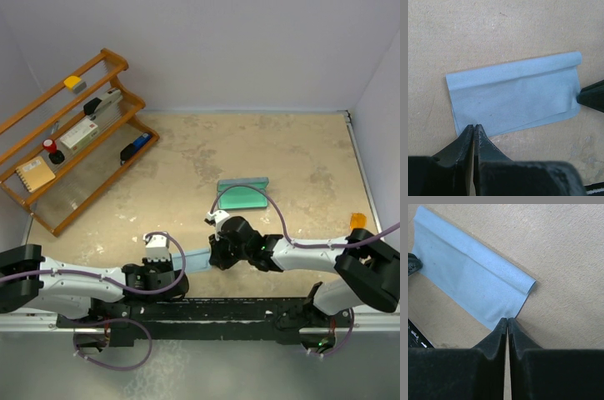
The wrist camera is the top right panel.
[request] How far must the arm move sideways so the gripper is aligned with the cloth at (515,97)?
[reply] 40 mm to the right
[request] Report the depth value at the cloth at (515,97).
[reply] roughly 161 mm
